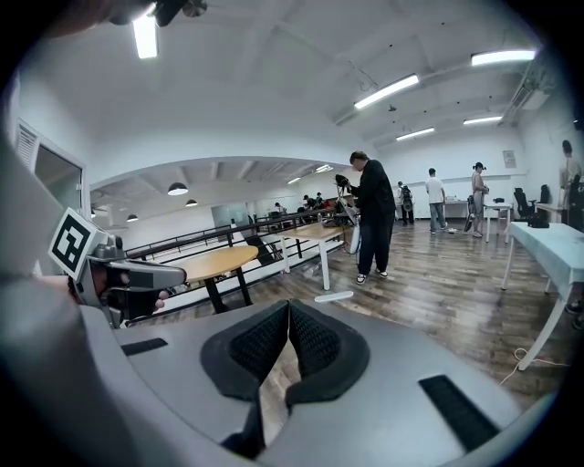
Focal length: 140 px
How far from the camera would you say the spot at pixel (364, 206) is, in metres? Format: JSON
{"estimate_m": 1.62}

Range to the spot at pixel (210, 114), in metres? Format: JSON
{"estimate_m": 1.66}

How far does the camera sit from the spot at pixel (301, 132), in metres? Format: JSON
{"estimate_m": 2.67}

Estimate how far from the lens the spot at pixel (192, 316) is. Use metres. Format: JSON
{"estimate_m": 1.45}

distance the spot at pixel (364, 206) and the spot at pixel (210, 114)
Use metres. Format: JSON
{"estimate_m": 2.77}

Say the depth of the spot at pixel (337, 138). Use metres. Format: JSON
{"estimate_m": 3.35}

